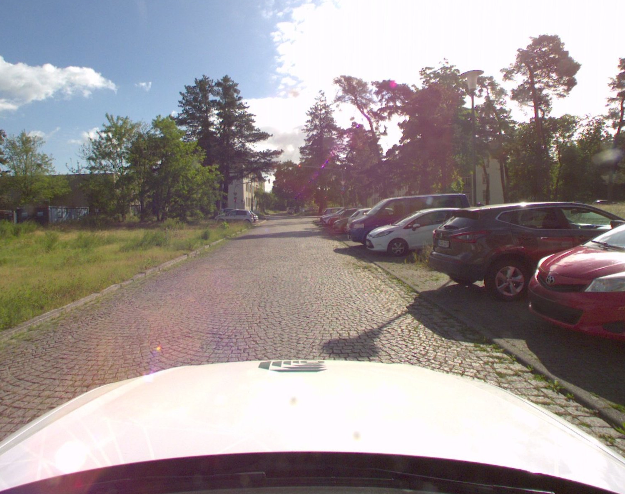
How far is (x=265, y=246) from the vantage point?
16.5 m

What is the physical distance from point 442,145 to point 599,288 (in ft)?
114

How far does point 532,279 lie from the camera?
5.41m

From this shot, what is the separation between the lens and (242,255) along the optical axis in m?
13.4

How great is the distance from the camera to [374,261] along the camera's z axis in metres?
12.0

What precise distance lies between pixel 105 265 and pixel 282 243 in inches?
315

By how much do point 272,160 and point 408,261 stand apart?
48584 millimetres

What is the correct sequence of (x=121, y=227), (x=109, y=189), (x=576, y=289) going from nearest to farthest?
(x=576, y=289), (x=121, y=227), (x=109, y=189)

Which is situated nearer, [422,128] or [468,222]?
[468,222]

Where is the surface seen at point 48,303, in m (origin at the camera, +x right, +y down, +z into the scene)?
(-4.30, 0.90, 6.39)

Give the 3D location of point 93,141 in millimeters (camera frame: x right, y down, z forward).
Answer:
(-19441, -9205, 33838)

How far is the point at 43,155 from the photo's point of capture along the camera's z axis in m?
60.0

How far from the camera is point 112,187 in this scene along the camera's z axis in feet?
110

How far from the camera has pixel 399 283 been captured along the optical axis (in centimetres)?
885

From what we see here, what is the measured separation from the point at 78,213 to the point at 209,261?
90.1ft

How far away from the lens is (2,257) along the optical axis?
12.8m

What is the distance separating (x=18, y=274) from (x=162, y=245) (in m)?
5.78

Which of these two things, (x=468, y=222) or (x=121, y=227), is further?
(x=121, y=227)

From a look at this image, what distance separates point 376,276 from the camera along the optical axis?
9745 millimetres

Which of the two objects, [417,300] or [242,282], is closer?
[417,300]

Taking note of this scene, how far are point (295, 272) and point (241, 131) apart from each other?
53.6 meters

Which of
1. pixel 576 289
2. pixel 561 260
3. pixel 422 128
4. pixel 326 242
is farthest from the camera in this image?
pixel 422 128

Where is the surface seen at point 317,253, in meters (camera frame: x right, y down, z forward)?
(0.14, 0.20, 14.03)
